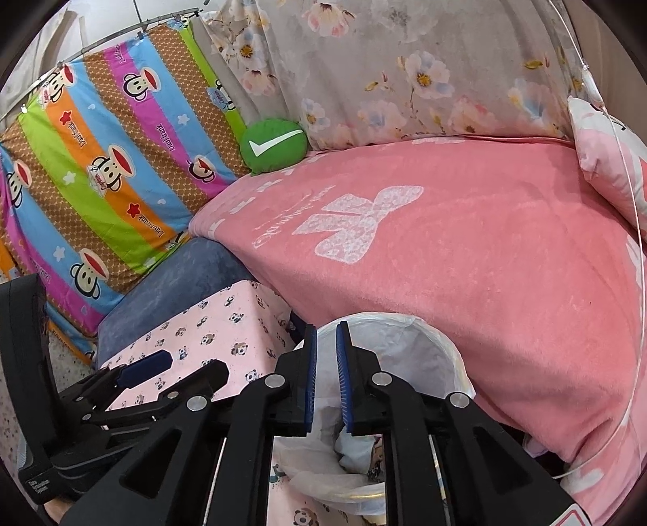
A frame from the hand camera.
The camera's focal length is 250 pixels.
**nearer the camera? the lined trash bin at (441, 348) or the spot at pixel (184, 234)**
Should be the lined trash bin at (441, 348).

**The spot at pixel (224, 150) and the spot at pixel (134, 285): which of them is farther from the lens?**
The farther one is the spot at pixel (224, 150).

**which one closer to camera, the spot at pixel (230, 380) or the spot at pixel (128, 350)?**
Pretty sure it's the spot at pixel (230, 380).

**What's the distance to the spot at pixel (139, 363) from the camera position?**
Approximately 157 mm.

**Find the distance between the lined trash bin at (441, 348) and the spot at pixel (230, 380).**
They're about 318 mm apart.

